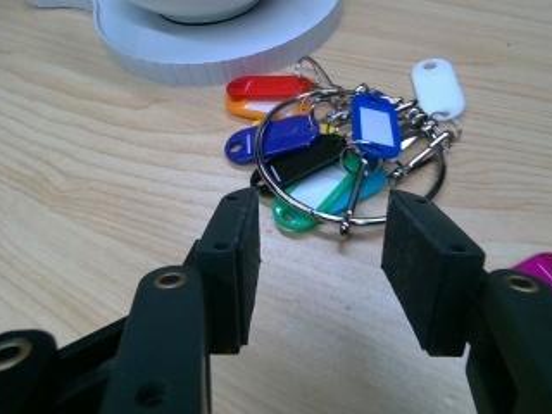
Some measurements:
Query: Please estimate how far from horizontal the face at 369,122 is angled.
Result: 17°
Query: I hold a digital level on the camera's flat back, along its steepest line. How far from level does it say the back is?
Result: 34°
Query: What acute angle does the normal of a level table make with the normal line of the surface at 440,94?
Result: 8°
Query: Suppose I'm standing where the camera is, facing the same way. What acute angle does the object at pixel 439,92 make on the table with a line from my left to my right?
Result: 90°
